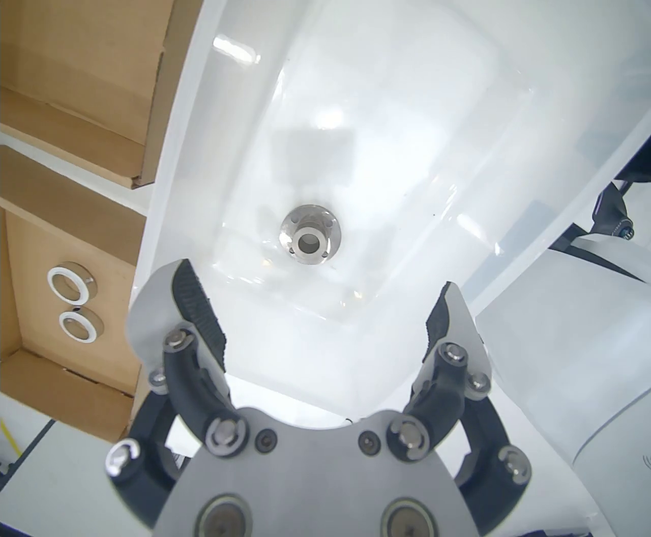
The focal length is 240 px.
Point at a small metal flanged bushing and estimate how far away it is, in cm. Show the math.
Location: (311, 232)
Opposite edges: (286, 215), (335, 253)
Apparent span = sqrt((335 - 286)^2 + (253 - 215)^2) = 62 px
True span: about 5.5 cm
Distance = focal length * true span / apparent span = 240 * 5.5 / 62 = 21.3 cm
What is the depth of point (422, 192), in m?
0.207
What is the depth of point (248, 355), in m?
0.201
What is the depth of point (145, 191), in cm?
21.7
